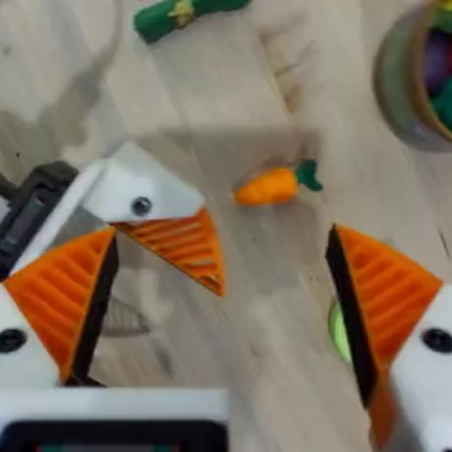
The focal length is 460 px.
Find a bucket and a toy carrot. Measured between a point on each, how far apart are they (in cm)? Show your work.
Bucket: pixel (403, 99), depth: about 34.8 cm
Toy carrot: pixel (270, 188), depth: about 39.5 cm
Gap in the image plane: about 11.5 cm
Depth gap = 39.5 - 34.8 = 4.7 cm
Distance = sqrt(gap in the image plane^2 + depth gap^2) = sqrt(11.5^2 + 4.7^2) = 12.4 cm
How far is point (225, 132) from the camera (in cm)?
41.1
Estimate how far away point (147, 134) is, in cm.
40.7
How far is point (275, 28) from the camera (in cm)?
39.8
